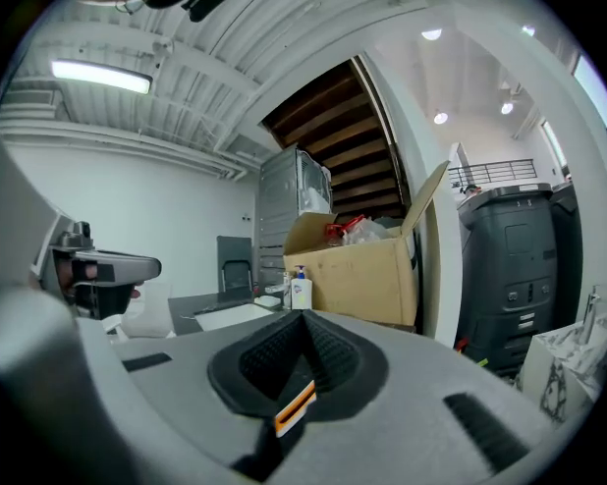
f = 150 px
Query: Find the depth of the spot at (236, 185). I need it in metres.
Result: 2.693 m
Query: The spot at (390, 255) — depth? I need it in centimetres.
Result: 40.9 cm
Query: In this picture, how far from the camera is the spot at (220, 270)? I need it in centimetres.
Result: 215.5 cm
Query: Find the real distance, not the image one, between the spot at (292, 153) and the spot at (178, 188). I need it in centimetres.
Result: 207.8 cm
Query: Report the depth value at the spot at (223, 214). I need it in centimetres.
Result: 247.4 cm
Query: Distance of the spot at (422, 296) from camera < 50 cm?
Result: No
